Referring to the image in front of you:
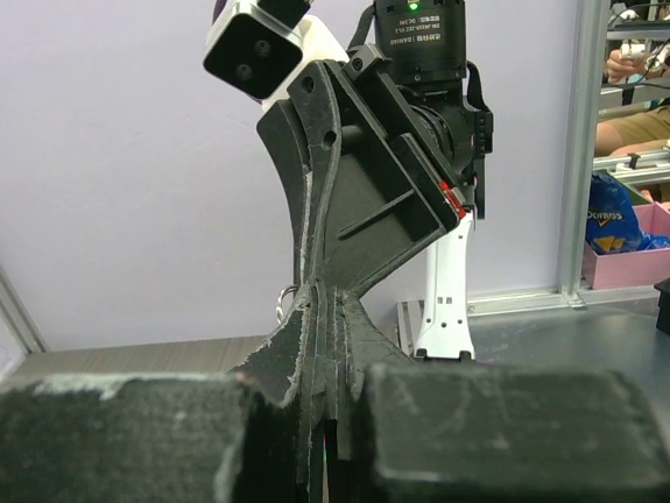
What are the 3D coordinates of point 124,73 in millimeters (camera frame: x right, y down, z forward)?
(-308, -260, 661)

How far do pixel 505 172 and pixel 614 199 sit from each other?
16.6 centimetres

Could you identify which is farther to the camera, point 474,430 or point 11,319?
point 11,319

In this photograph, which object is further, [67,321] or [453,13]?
[67,321]

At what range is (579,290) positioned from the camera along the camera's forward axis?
77.8 cm

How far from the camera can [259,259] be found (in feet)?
2.600

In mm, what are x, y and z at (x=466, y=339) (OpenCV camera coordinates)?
(141, 94, 490)

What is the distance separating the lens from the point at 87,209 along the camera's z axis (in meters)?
0.765

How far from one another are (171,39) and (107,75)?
0.373 feet

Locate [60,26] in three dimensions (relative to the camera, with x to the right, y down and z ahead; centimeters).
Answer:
(-38.7, -31.8, 63.4)

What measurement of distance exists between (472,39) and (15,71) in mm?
661

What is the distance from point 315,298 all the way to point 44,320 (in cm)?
93.6

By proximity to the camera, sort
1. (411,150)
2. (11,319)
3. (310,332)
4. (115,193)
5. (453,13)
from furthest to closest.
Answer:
(11,319)
(115,193)
(453,13)
(411,150)
(310,332)

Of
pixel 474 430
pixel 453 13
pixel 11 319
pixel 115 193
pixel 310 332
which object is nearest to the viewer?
pixel 474 430

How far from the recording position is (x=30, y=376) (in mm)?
824

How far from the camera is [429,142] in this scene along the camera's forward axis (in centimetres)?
21.5

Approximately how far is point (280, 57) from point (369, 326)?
0.180 meters

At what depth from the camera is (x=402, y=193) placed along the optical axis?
0.674ft

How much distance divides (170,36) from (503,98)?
0.482 metres

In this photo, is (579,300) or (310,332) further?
(579,300)

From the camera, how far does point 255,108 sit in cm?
67.4

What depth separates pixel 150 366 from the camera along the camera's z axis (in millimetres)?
796

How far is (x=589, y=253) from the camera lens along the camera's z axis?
2.497 ft
